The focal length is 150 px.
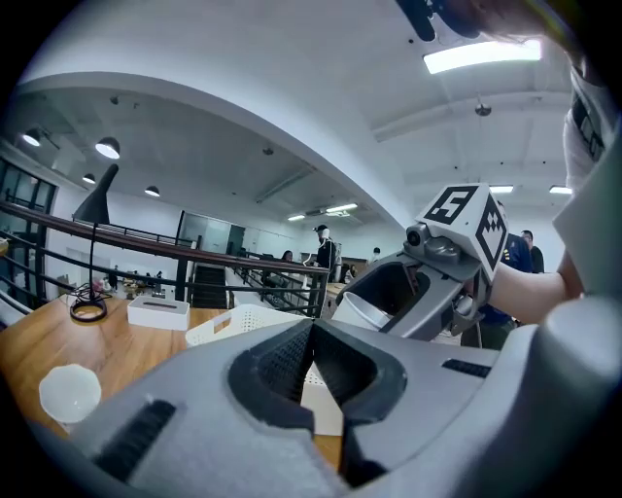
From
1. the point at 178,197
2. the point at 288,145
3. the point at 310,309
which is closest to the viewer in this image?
the point at 288,145

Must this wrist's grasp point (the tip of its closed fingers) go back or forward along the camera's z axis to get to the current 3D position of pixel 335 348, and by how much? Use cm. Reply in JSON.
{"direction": "back", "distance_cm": 3.3}

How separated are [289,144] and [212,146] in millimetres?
2782

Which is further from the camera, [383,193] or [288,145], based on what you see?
[383,193]

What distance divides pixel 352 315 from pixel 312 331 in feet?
0.150

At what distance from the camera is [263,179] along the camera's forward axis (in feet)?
13.066

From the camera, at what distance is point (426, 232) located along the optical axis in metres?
0.129

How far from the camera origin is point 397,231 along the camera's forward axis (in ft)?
10.869

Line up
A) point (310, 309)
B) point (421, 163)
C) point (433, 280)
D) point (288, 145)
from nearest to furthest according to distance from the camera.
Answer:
point (433, 280) < point (288, 145) < point (310, 309) < point (421, 163)

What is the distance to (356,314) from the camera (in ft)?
0.406

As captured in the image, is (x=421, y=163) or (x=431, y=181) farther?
(x=431, y=181)

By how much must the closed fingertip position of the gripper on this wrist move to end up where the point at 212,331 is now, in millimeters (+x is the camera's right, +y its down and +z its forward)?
(-218, 125, 142)

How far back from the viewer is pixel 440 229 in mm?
108

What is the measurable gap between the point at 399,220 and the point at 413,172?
1.253 meters

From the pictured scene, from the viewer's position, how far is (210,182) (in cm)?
408.4

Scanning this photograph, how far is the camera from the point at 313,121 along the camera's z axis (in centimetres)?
133.8

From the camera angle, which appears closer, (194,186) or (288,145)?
(288,145)

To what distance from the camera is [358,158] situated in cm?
188.5

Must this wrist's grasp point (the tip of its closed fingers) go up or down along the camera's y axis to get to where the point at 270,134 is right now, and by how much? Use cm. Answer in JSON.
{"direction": "up", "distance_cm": 110.3}

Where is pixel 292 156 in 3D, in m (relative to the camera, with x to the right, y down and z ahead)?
(-0.423, -2.078, 2.985)

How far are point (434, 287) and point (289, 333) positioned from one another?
4.59 inches

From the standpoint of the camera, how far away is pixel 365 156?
203.6cm

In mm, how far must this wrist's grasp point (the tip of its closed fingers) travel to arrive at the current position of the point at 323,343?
23

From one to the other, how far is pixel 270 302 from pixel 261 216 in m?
3.913

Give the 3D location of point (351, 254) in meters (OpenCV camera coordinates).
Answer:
(1.463, 0.244, 5.146)

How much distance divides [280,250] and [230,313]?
5.592 meters

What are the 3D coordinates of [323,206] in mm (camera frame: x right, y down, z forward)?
(458, -1511, 5259)
